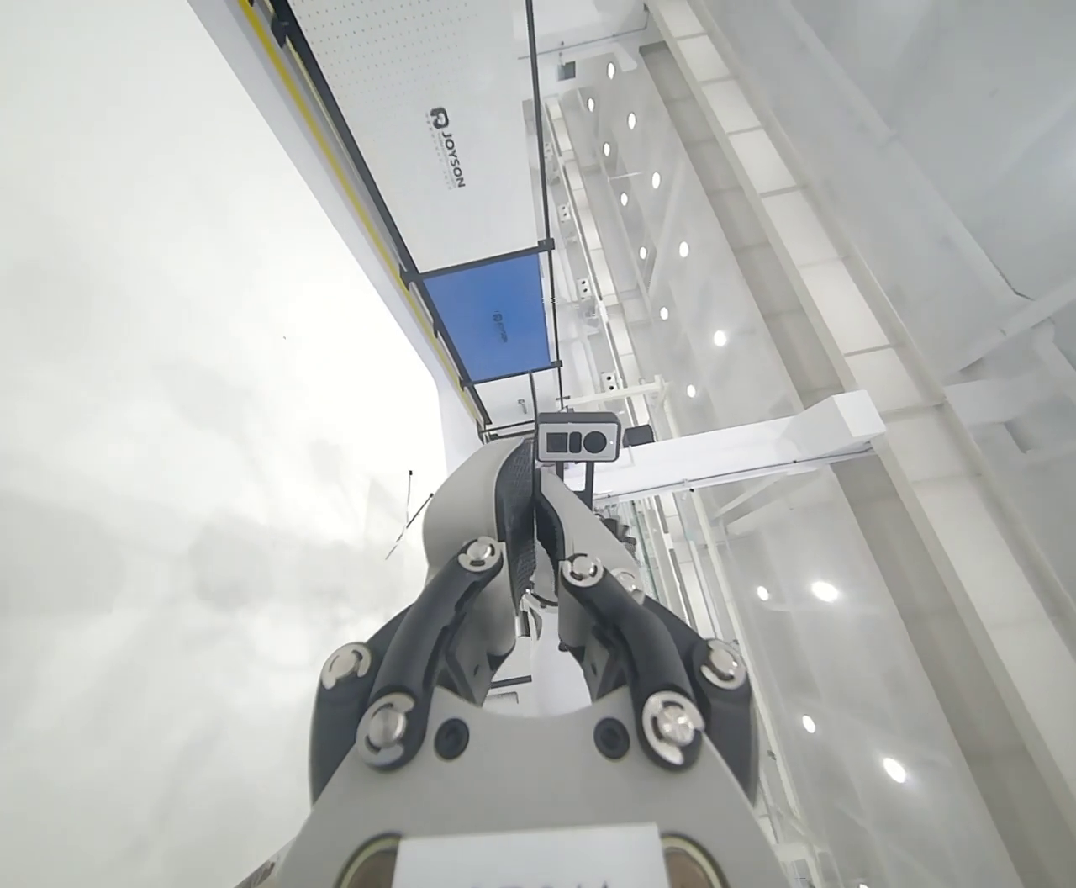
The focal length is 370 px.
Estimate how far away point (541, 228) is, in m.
2.426
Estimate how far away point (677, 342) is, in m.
5.115
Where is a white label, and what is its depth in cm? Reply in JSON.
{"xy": [588, 855], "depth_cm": 4.5}
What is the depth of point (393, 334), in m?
0.580
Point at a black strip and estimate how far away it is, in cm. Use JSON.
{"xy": [292, 35], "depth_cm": 151.6}
